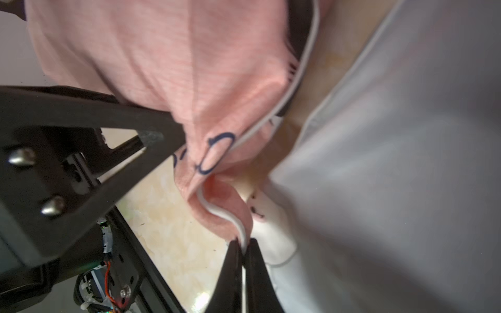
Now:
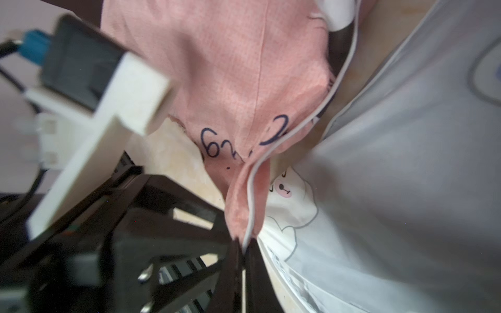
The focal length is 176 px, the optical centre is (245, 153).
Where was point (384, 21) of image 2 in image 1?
out of view
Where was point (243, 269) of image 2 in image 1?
on the gripper
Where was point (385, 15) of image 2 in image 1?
out of view
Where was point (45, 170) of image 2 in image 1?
out of view
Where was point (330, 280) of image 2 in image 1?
out of view
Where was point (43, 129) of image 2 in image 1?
out of view
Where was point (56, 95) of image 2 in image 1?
out of view
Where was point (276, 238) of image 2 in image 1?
hidden
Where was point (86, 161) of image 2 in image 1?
out of view
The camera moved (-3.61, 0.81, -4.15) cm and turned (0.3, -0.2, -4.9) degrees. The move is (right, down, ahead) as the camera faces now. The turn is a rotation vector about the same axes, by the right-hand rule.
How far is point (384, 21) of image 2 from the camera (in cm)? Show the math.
Same point in image 1: out of view, so can't triangulate
Depth by eye ~ 17.7 cm
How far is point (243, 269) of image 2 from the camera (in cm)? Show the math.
Same point in image 1: it moves with the camera, so can't triangulate
Depth by eye ~ 7.4 cm
